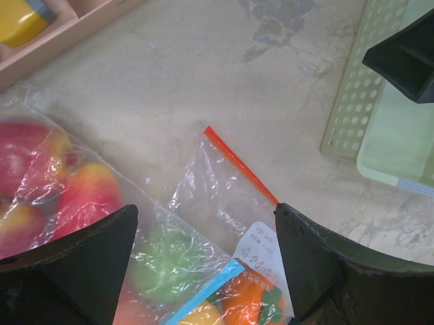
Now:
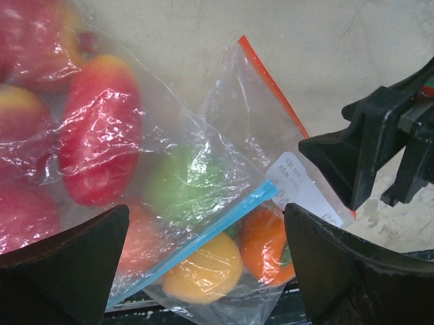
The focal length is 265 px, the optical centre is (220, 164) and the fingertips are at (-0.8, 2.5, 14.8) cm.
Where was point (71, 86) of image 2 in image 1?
[59, 203]
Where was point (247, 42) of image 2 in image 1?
[213, 131]
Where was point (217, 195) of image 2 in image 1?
[190, 277]
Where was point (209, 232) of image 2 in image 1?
[188, 307]
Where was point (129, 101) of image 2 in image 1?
[107, 209]
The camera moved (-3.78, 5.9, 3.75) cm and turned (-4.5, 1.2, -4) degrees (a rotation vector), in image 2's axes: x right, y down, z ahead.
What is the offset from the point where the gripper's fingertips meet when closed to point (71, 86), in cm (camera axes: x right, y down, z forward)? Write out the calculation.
In image 1: (59, 203)
Lens distortion: small
Corrected for the turn = (59, 203) rotated by (4.5, -1.2, 4) degrees = (51, 171)
Parallax in y = 171 - 86 = 85 px
Pixels from centre = 171 - 164 = 7 px
Depth = (focal length * move down - pixels from centre * move ahead) / parallax = (265 * 5.9 - 7 * 3.75) / 85 = (1563.5 - 26.25) / 85 = 1537.25 / 85 = 18.1 cm
Right of the camera ≈ -10.4 cm
Down from the camera ≈ -5.4 cm
From the fingertips = (right, down, depth) - fingertips = (-10.4, -5.4, 18.1) - (-0.8, 2.5, 14.8) = (-9.6, -7.9, 3.3) cm
Between the fingers? no
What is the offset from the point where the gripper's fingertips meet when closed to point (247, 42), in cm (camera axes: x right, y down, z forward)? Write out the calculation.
In image 1: (213, 131)
Lens distortion: small
Corrected for the turn = (213, 131) rotated by (4.5, -1.2, 4) degrees = (210, 109)
Parallax in y = 109 - 42 = 67 px
Pixels from centre = 109 - 164 = -55 px
Depth = (focal length * move down - pixels from centre * move ahead) / parallax = (265 * 5.9 - (-55) * 3.75) / 67 = (1563.5 - (-206.25)) / 67 = 1769.75 / 67 = 26.4 cm
Right of the camera ≈ 2.8 cm
Down from the camera ≈ -12.3 cm
From the fingertips = (right, down, depth) - fingertips = (2.8, -12.3, 26.4) - (-0.8, 2.5, 14.8) = (3.6, -14.8, 11.6) cm
Between the fingers? no
